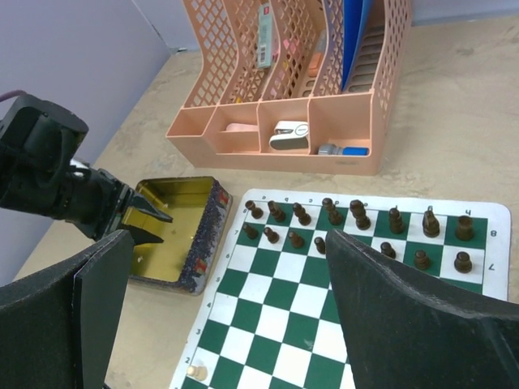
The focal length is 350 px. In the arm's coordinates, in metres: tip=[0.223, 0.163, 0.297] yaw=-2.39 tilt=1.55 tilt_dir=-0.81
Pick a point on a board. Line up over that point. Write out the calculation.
Board: pixel (264, 339)
Going straight down, the gripper lands at: (369, 368)
Error right in the image ≈ -0.113 m
Error up in the image ≈ 0.042 m
Image right, in the arm's axes = (cos(yaw), sin(yaw)) = (cos(-2.39), sin(-2.39)) = (-0.731, -0.683)
Image up, in the arm's axes = (-sin(yaw), cos(yaw)) = (0.683, -0.731)
Move = error right × image right + error up × image up = -0.113 × (-0.731, -0.683) + 0.042 × (0.683, -0.731) = (0.111, 0.046) m
Target = tip + move = (0.223, 0.163) + (0.111, 0.046) = (0.334, 0.209) m
Length of the move = √(0.111² + 0.046²) = 0.120 m
Lined up before the move (within 0.02 m)? 0.120 ≥ 0.02, so no
